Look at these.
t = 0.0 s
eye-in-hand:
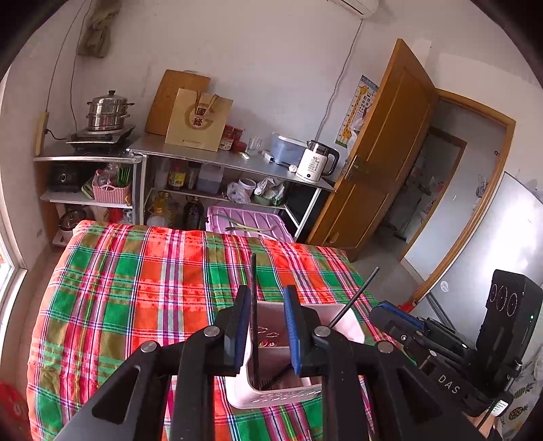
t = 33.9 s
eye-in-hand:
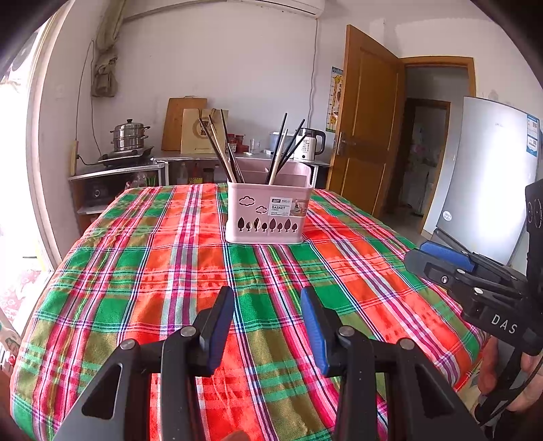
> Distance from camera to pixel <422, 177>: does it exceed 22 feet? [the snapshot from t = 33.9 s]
no
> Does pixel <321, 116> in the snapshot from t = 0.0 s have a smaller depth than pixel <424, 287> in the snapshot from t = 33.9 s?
no
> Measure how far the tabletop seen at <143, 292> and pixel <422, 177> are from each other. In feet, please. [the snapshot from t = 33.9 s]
14.2 feet
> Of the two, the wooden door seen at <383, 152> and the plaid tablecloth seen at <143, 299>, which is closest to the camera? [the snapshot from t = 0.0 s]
the plaid tablecloth
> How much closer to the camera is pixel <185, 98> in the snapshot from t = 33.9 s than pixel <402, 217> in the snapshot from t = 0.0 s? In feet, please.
6.8 feet
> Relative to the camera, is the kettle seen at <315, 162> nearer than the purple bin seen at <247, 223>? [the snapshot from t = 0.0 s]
yes
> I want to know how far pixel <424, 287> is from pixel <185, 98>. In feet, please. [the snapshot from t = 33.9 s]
5.8 feet
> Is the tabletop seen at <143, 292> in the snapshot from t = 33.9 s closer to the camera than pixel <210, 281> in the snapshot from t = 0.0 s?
yes
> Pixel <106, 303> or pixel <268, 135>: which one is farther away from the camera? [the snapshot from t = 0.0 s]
pixel <268, 135>
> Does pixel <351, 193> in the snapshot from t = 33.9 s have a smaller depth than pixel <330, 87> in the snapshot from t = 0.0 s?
no
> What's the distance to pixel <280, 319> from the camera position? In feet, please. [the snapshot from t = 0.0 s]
0.8 feet
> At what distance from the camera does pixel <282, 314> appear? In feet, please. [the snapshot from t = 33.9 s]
0.8 feet
